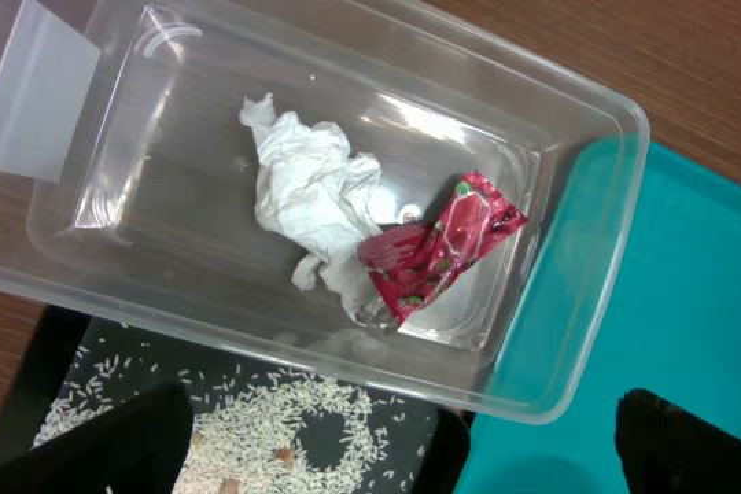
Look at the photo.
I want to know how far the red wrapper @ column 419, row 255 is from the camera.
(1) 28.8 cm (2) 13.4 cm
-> 1
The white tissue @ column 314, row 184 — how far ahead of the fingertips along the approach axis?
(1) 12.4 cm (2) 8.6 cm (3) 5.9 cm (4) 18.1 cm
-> 4
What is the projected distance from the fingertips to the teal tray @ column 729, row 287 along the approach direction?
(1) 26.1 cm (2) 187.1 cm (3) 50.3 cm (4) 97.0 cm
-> 1
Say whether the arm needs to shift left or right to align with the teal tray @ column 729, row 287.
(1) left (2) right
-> 2
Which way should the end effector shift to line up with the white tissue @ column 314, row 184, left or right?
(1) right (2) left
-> 2
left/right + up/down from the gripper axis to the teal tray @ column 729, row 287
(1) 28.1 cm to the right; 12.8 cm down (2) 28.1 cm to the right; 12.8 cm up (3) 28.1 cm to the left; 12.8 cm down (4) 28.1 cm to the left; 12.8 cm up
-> 1
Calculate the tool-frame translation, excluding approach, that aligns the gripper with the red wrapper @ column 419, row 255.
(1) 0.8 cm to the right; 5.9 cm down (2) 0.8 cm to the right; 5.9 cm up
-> 1
